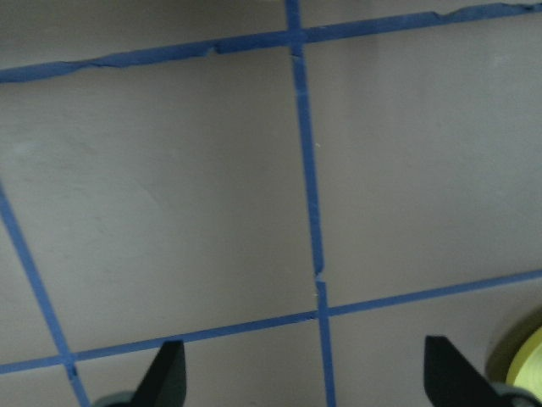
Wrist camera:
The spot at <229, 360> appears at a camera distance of 15.0 in.
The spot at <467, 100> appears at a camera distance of 12.4 in.
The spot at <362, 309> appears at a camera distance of 14.9 in.
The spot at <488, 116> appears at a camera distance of 12.7 in.
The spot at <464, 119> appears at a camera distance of 12.6 in.
